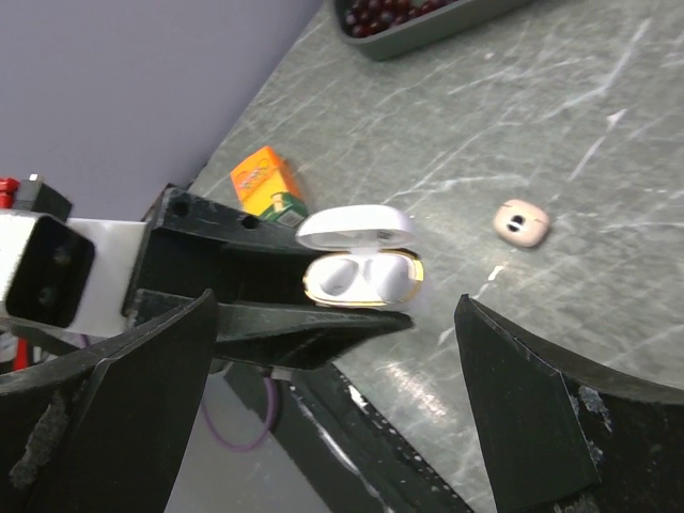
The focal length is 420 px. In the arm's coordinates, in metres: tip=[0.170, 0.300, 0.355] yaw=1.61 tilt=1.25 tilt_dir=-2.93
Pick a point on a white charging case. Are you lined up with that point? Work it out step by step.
White charging case: at (367, 271)
Where the gripper would land if lowered straight down: (377, 322)
Offset right in the image ≈ 0.001 m
Offset up in the image ≈ 0.019 m
Image right, in the arm's axes = (cos(yaw), sin(yaw)) = (cos(1.61), sin(1.61)) = (-0.039, 0.999)
Image up, in the arm's axes = (-sin(yaw), cos(yaw)) = (-0.999, -0.039)
Move = offset right × image right + offset up × image up = 0.001 × (-0.039, 0.999) + 0.019 × (-0.999, -0.039) = (-0.019, 0.000) m
New position = tip + move = (0.170, 0.300) + (-0.019, 0.000) = (0.151, 0.300) m
Distance to move = √((-0.019)² + 0.000²) = 0.019 m
Lined up (within 0.02 m)? 0.019 < 0.02, so yes
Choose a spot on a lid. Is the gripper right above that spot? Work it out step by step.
Lid: at (340, 229)
Where the gripper would land if lowered straight down: (377, 322)
Offset right in the image ≈ -0.005 m
Offset up in the image ≈ 0.034 m
Image right, in the arm's axes = (cos(yaw), sin(yaw)) = (cos(1.61), sin(1.61)) = (-0.039, 0.999)
Image up, in the arm's axes = (-sin(yaw), cos(yaw)) = (-0.999, -0.039)
Move = offset right × image right + offset up × image up = -0.005 × (-0.039, 0.999) + 0.034 × (-0.999, -0.039) = (-0.034, -0.006) m
New position = tip + move = (0.170, 0.300) + (-0.034, -0.006) = (0.136, 0.294) m
Distance to move = √((-0.034)² + (-0.006)²) = 0.035 m
Lined up (within 0.02 m)? 0.035 ≥ 0.02, so no
